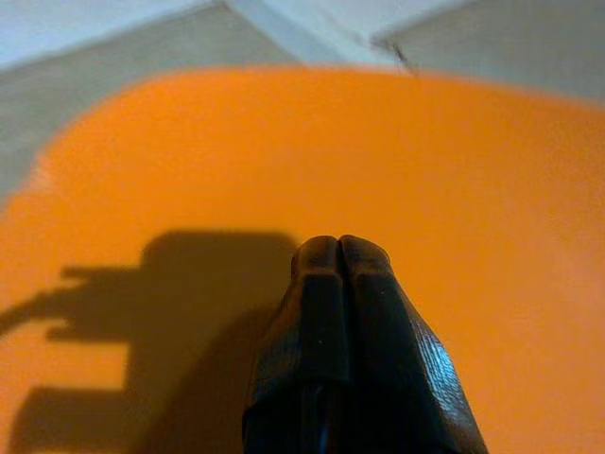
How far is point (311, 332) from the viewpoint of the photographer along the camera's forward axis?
0.061m

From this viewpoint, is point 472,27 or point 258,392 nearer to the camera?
point 258,392

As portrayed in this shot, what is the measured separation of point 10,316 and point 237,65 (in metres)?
0.148

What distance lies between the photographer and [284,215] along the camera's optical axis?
12.4 centimetres

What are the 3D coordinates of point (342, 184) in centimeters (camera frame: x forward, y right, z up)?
(13.2, 1.3, 1.4)

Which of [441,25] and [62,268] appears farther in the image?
[441,25]

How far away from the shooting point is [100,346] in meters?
0.101

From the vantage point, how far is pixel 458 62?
0.187 meters

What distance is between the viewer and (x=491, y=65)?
7.27 inches

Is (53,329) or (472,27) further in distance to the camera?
(472,27)

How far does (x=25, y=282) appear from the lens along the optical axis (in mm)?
111

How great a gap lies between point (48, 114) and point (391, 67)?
0.166 metres

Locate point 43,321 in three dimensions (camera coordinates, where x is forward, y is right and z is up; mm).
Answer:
(105, -73, -27)

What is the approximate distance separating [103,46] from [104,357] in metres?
0.186

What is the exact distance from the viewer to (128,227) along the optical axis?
121mm

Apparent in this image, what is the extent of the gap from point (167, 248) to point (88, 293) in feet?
0.083

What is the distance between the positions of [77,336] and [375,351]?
0.281 ft

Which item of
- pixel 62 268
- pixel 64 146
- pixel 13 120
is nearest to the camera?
pixel 62 268

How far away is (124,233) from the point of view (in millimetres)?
120

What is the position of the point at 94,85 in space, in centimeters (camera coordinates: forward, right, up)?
(18.8, -10.5, 7.0)

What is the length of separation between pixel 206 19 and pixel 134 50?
0.048m

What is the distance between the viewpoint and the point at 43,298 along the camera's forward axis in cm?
10.9

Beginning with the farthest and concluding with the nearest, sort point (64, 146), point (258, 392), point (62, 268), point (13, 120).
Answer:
point (13, 120) → point (64, 146) → point (62, 268) → point (258, 392)
